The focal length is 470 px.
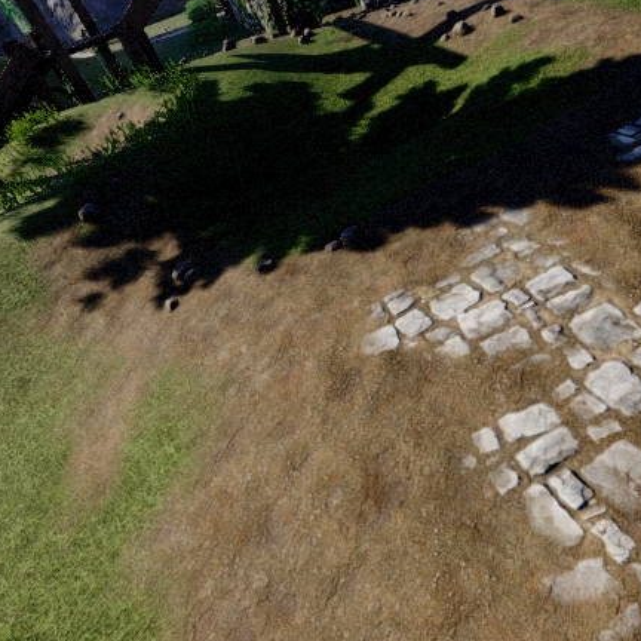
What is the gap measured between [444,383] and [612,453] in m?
1.14

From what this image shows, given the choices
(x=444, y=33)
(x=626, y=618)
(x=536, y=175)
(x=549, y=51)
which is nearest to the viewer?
(x=626, y=618)

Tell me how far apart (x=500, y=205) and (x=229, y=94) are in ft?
22.4

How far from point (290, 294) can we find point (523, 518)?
3.03 metres

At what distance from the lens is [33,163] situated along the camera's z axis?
11083 mm

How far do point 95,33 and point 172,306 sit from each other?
1566 cm

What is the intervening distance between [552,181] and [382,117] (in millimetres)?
4285

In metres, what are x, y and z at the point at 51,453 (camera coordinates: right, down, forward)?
(-2.47, 1.21, 4.86)

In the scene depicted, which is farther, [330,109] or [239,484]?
[330,109]

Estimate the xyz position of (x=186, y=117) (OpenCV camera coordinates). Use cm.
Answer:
(-249, -387, 906)

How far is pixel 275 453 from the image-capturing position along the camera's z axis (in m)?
3.63

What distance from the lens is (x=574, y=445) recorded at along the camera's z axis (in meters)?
2.67

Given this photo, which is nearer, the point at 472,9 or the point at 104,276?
the point at 104,276

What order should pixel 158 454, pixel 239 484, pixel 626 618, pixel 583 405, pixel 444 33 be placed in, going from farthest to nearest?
pixel 444 33
pixel 158 454
pixel 239 484
pixel 583 405
pixel 626 618

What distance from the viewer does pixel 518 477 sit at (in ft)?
8.84

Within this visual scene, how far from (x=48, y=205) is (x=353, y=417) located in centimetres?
689

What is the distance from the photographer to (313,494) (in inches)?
127

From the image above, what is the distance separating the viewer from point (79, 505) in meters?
4.23

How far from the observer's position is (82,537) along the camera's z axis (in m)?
3.98

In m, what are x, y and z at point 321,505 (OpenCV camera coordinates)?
(0.03, 1.17, 3.15)

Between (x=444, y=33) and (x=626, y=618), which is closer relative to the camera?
(x=626, y=618)

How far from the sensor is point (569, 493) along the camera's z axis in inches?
99.1

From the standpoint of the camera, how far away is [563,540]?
2.37 m
